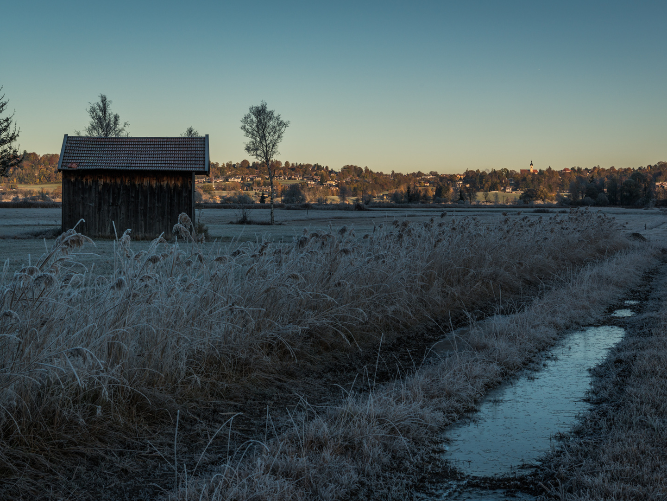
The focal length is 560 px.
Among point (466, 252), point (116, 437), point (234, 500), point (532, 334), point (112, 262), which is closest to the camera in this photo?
point (234, 500)

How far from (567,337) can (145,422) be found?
480 cm

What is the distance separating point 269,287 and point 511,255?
6.40 meters

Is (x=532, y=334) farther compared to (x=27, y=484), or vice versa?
(x=532, y=334)

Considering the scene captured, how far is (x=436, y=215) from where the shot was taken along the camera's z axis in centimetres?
4997

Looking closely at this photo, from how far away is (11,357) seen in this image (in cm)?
330

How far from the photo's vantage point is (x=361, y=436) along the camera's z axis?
3.35 metres

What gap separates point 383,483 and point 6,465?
195 centimetres

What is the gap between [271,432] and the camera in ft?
12.0

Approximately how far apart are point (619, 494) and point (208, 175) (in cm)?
2256

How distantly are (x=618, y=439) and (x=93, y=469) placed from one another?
3006mm

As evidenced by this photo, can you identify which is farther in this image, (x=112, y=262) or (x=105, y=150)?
(x=105, y=150)

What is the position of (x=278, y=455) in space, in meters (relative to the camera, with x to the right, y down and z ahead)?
(-0.30, 1.12, 3.07)

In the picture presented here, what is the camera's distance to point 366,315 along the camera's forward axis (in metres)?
5.84

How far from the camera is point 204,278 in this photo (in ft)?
16.4

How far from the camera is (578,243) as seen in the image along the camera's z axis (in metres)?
14.3

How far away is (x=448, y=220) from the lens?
1223 cm

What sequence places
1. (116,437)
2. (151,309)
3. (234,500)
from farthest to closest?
(151,309) > (116,437) > (234,500)

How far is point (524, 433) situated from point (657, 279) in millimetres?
8814

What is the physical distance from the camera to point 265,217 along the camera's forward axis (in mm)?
46000

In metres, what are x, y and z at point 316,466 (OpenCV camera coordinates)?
(-0.09, 1.15, 3.00)

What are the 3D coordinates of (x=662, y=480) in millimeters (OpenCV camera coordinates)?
(1627, 1137, 2793)

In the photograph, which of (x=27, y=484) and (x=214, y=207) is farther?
(x=214, y=207)
